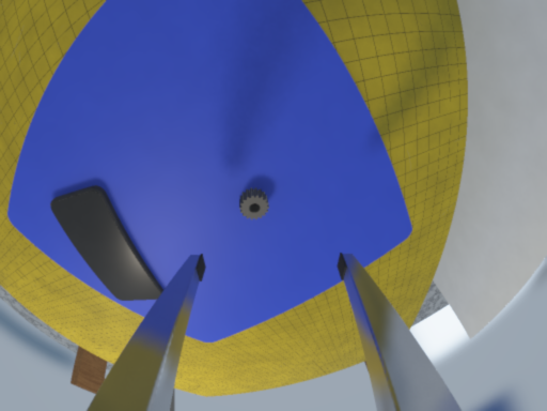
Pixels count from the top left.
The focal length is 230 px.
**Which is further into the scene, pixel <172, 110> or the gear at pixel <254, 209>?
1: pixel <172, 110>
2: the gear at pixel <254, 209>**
2

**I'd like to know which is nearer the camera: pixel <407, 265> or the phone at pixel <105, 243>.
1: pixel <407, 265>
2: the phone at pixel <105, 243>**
2

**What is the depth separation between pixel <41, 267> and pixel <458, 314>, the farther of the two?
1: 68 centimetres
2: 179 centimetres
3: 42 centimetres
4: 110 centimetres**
3

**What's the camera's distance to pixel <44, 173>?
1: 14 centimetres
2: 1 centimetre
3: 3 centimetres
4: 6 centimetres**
1

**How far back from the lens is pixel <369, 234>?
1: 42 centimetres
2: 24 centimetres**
2

